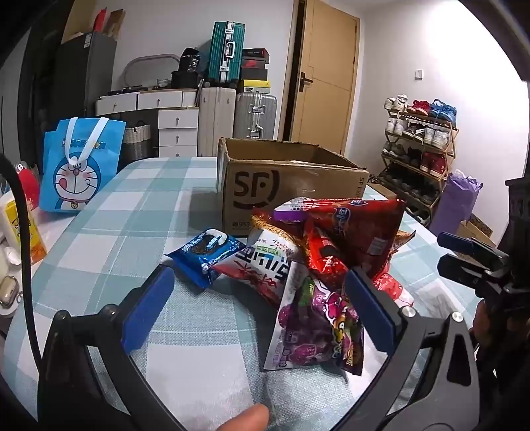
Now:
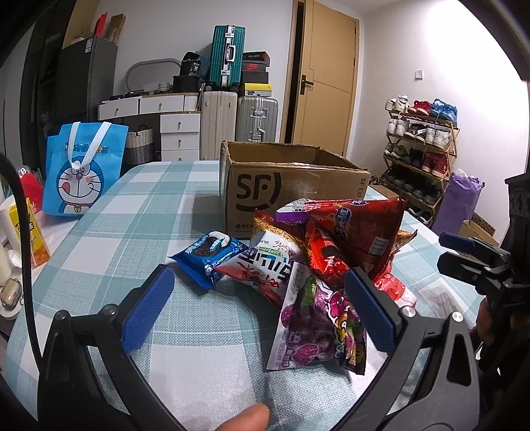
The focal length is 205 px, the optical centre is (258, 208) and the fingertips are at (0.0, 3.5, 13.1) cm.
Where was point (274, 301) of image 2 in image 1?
[272, 301]
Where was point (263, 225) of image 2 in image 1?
[261, 223]
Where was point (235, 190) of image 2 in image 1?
[232, 187]
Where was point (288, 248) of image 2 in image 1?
[286, 247]
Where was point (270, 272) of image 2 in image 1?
[267, 271]
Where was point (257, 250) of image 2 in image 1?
[254, 249]
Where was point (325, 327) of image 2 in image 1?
[323, 327]
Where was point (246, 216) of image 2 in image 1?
[244, 214]
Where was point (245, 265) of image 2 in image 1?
[243, 264]
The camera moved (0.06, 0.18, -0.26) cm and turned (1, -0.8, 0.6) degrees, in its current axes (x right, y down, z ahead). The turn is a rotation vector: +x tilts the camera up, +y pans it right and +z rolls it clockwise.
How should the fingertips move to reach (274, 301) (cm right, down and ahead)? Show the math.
In image 1: (272, 301)
Lens distortion: small
Corrected for the turn = (272, 301) rotated by (-1, 0.8, -0.6) degrees = (276, 305)
Disparity in y = 305 - 301 = 4 px, too small to triangulate
Depth by eye ~ 18.7 cm
Right of the camera ~ 1.6 cm
Down from the camera ~ 9.2 cm
Offset = (right, down, depth) - fingertips = (1.6, 9.2, 18.7) - (0.0, 3.5, 13.1) = (1.6, 5.7, 5.6) cm
Would closing now pinch that exact spot? no
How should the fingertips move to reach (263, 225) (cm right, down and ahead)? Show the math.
In image 1: (261, 223)
Lens distortion: small
Corrected for the turn = (261, 223) rotated by (-1, 0.8, -0.6) degrees = (264, 227)
Disparity in y = 227 - 225 = 2 px, too small to triangulate
Depth by eye ~ 23.3 cm
Right of the camera = (x - centre x) * depth / focal length = (263 - 258) * 23.3 / 205 = 0.6 cm
Down from the camera = (y - centre y) * depth / focal length = (225 - 208) * 23.3 / 205 = 1.9 cm
Offset = (right, down, depth) - fingertips = (0.6, 1.9, 23.3) - (0.0, 3.5, 13.1) = (0.6, -1.6, 10.2) cm
Would closing now pinch that exact spot? no
